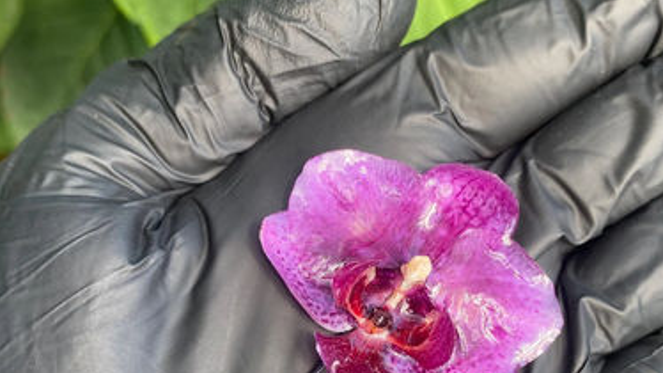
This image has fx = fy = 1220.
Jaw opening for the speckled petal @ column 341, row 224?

For the speckled petal @ column 341, row 224, the width is 0.024m.

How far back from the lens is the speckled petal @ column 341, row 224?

The speckled petal @ column 341, row 224 appears at a camera distance of 0.178m.

